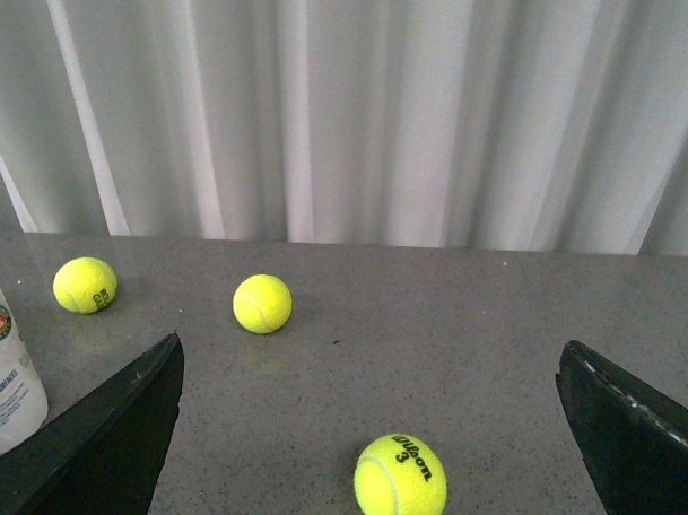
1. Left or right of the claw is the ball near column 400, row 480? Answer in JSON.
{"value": "right"}
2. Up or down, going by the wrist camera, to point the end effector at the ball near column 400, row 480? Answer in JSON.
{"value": "down"}
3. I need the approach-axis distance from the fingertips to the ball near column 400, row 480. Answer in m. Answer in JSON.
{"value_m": 0.108}
